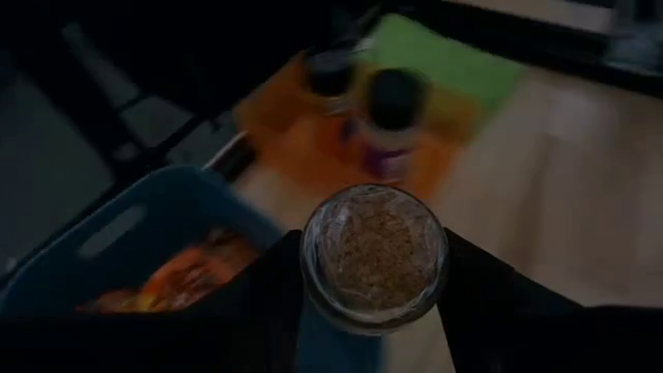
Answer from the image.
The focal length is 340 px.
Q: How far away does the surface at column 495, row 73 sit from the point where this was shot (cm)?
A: about 40.0 cm
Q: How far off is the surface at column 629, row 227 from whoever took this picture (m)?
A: about 0.286 m
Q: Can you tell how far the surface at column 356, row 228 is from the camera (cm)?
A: about 8.5 cm
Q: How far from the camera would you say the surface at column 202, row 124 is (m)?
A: about 1.665 m
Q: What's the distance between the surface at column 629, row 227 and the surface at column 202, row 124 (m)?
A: about 1.690 m
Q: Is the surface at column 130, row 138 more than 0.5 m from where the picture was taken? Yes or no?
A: yes
